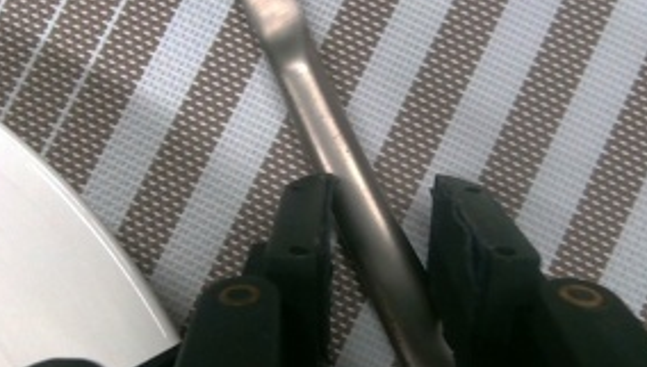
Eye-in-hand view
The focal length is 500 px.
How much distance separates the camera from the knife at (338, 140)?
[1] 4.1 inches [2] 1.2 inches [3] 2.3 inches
[1] 4.1 inches
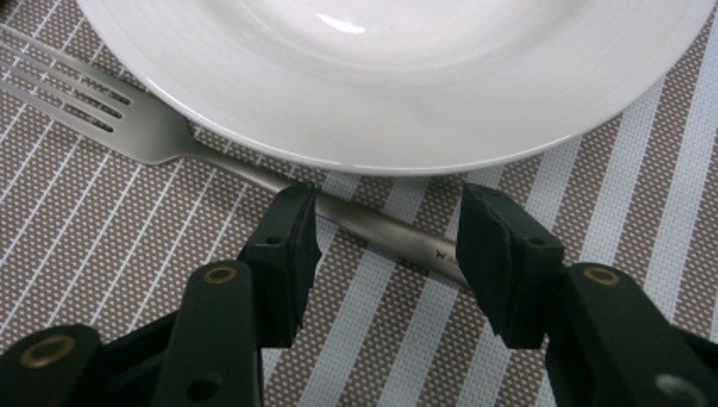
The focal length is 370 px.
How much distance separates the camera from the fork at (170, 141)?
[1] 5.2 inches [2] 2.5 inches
[1] 5.2 inches
